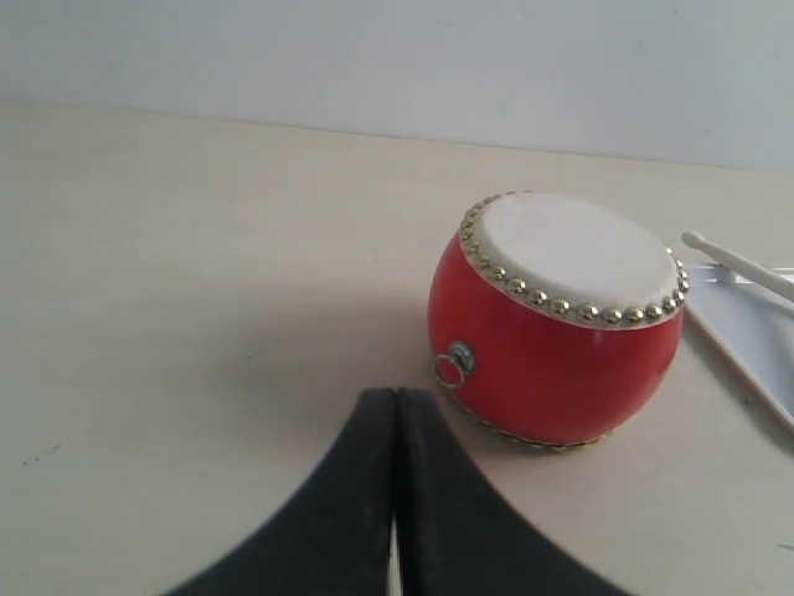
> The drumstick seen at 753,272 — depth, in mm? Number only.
512
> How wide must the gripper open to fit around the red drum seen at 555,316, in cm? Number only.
13
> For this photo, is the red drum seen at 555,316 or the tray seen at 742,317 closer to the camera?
red drum
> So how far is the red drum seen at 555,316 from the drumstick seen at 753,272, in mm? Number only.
316
